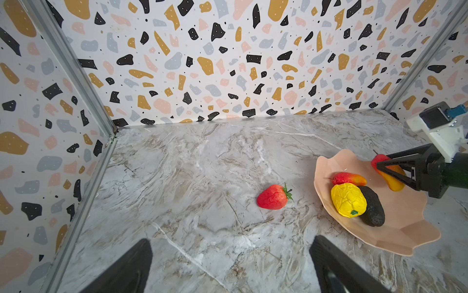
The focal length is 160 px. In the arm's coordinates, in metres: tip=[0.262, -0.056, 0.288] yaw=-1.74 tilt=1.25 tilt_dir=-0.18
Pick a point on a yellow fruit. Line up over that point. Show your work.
Yellow fruit: pixel (348, 198)
Where the gripper would land: below the picture
Offset right in the picture ≈ 0.275 m
Offset up in the picture ≈ 0.158 m
Picture right, in the arm's axes = (cos(yaw), sin(yaw)) = (cos(-1.74), sin(-1.74)) = (-0.168, -0.986)
Picture up, in the arm's axes = (-sin(yaw), cos(yaw)) = (0.986, -0.168)
Move = offset right * picture right + offset up * picture up = 0.275 * (-0.168, -0.986) + 0.158 * (0.986, -0.168) = (0.110, -0.298) m
Goal = tip + move = (0.262, -0.056) + (0.110, -0.298) = (0.372, -0.354) m
Length of the move = sqrt(0.110^2 + (-0.298)^2) = 0.318 m
Lined up to begin with (within 0.02 m)? 0.318 >= 0.02, so no
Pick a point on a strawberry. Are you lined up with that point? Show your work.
Strawberry: pixel (272, 199)
Where the gripper would land: below the picture
Offset right in the picture ≈ 0.110 m
Offset up in the picture ≈ 0.170 m
Picture right, in the arm's axes = (cos(yaw), sin(yaw)) = (cos(-1.74), sin(-1.74)) = (-0.168, -0.986)
Picture up, in the arm's axes = (-sin(yaw), cos(yaw)) = (0.986, -0.168)
Move = offset right * picture right + offset up * picture up = 0.110 * (-0.168, -0.986) + 0.170 * (0.986, -0.168) = (0.149, -0.137) m
Goal = tip + move = (0.262, -0.056) + (0.149, -0.137) = (0.411, -0.193) m
Length of the move = sqrt(0.149^2 + (-0.137)^2) = 0.202 m
Lined up (within 0.02 m)? 0.202 >= 0.02, so no
